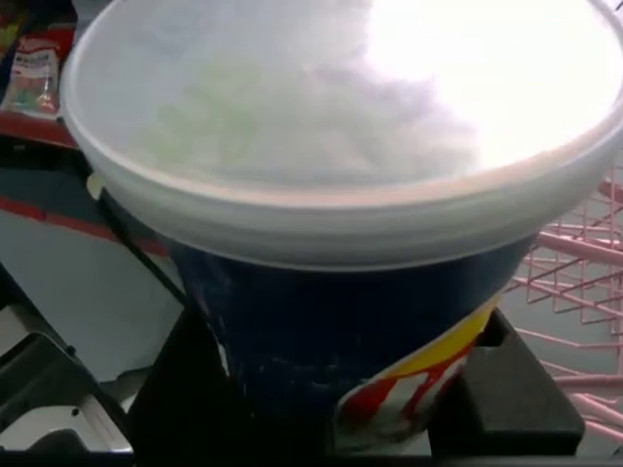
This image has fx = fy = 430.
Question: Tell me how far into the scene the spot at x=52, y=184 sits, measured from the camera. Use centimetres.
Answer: 116

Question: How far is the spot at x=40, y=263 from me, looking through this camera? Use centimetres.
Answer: 115

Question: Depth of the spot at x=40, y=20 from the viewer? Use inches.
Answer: 31

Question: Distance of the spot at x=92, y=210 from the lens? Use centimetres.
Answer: 111

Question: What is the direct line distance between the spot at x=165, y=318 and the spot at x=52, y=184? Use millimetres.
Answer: 514

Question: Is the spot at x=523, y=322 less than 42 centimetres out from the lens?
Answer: no

